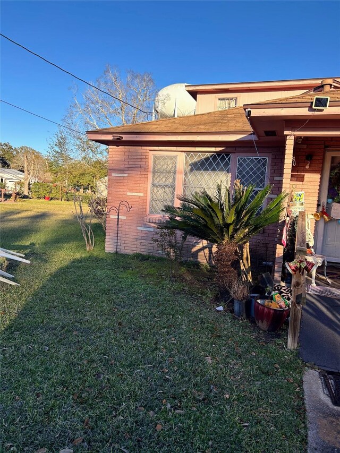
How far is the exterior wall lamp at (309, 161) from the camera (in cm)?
616.8
